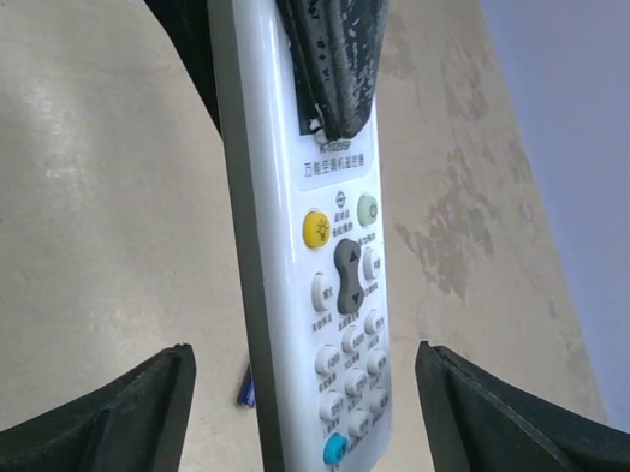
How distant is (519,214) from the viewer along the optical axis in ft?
2.122

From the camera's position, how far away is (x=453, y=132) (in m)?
0.572

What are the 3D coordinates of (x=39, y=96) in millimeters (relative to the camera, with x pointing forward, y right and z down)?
(267, -142, -71)

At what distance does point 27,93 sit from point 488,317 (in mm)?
456

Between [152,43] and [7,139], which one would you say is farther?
[152,43]

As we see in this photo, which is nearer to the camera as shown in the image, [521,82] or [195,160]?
[195,160]

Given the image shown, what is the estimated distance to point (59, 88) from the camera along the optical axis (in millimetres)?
275

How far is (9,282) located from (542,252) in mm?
618

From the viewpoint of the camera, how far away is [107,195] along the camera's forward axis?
0.282 meters

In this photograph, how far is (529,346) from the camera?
23.36 inches

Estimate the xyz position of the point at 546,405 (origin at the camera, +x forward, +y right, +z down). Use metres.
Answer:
(0.092, 0.041, 0.030)

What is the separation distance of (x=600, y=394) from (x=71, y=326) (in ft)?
2.342

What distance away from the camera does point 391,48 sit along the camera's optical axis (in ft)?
1.702

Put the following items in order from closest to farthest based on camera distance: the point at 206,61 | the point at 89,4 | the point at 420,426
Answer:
1. the point at 206,61
2. the point at 89,4
3. the point at 420,426

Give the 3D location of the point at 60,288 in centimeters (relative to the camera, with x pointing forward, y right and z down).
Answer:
(25.4, -12.5, 2.6)

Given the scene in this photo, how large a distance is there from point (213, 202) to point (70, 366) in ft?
0.421

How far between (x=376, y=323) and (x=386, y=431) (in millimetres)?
34

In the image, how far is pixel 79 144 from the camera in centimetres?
27.7

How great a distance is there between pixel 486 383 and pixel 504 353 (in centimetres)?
48.5

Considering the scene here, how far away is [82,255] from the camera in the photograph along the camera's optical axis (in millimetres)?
265

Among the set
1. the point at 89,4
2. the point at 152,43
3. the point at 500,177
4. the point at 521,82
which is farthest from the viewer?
the point at 521,82

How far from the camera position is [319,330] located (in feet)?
0.386

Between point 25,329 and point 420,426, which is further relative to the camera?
point 420,426
